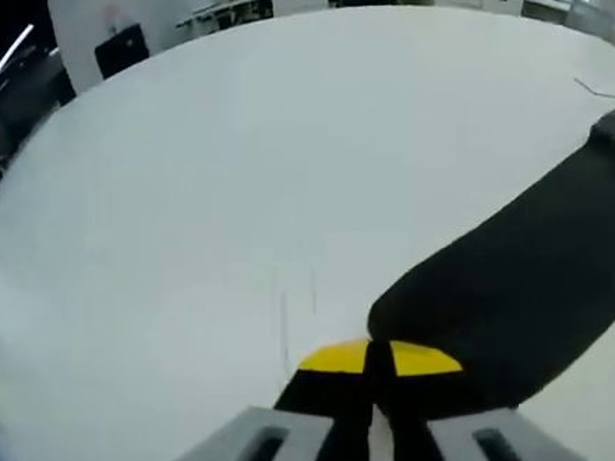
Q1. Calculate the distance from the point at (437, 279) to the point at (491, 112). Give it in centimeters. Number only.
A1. 21.2

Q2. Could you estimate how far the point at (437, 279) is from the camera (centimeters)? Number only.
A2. 14.3

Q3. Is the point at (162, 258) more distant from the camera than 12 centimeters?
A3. Yes.

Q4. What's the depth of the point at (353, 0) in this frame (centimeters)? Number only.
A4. 233.8

